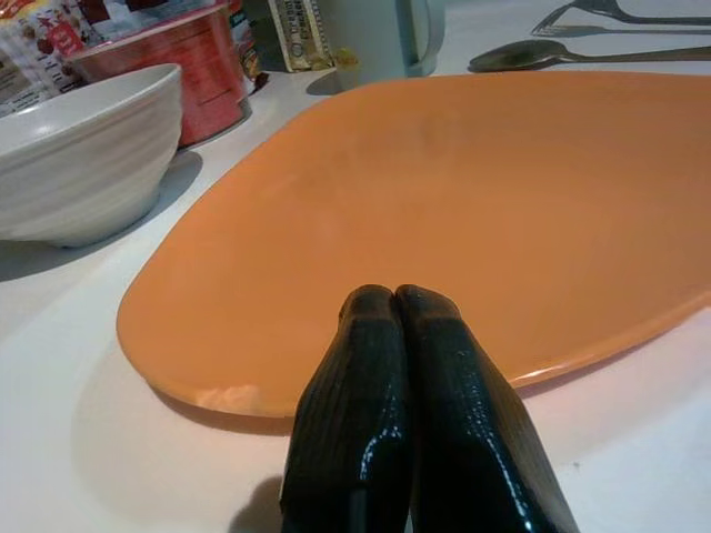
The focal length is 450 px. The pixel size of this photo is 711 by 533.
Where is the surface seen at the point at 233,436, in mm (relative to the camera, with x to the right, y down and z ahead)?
(-35, 47, 124)

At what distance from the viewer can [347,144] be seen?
256 mm

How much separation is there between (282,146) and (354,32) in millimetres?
122

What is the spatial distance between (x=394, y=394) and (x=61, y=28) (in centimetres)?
44.8

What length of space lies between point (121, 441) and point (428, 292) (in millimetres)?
107

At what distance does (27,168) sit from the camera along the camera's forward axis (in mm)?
200

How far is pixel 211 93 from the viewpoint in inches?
14.14

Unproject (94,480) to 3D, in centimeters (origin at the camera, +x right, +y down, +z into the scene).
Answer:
(-7.5, 6.1, 12.6)

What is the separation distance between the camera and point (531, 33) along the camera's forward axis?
363 millimetres

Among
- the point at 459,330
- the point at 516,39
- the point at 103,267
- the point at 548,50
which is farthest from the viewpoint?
the point at 516,39

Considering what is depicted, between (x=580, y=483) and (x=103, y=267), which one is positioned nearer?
(x=580, y=483)

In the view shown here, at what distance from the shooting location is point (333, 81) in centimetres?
42.1

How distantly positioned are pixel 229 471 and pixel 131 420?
0.04m

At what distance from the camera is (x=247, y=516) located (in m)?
0.10

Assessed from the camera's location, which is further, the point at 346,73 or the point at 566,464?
the point at 346,73

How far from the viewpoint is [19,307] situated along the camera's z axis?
22.6cm

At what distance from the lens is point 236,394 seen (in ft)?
0.43

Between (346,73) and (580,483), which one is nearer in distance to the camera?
(580,483)

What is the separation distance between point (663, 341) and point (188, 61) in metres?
0.35

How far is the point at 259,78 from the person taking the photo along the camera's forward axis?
48.0cm

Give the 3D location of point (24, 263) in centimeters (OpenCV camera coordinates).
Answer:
(-20.3, -0.2, 26.9)

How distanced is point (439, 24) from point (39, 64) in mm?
314

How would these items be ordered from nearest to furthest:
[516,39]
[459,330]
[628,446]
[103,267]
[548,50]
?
[459,330], [628,446], [103,267], [548,50], [516,39]
